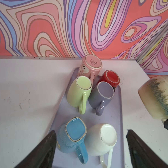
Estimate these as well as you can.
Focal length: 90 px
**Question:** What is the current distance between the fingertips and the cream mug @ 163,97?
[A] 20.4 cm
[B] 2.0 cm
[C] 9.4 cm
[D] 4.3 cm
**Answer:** [A]

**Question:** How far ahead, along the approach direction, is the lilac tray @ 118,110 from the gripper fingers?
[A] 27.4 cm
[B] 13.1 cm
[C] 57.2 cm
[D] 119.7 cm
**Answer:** [A]

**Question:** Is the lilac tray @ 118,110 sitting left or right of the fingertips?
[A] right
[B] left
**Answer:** [A]

